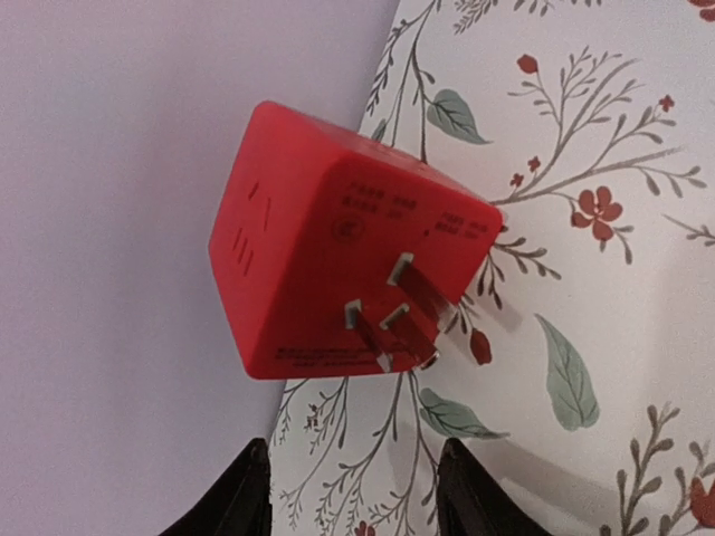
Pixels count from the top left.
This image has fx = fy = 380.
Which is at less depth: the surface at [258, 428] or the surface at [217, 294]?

surface at [217, 294]

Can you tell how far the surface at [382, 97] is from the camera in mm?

155

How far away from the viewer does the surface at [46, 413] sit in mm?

131

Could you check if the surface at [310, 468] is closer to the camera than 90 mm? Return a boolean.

False

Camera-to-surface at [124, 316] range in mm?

143

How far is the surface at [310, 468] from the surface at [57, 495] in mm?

151

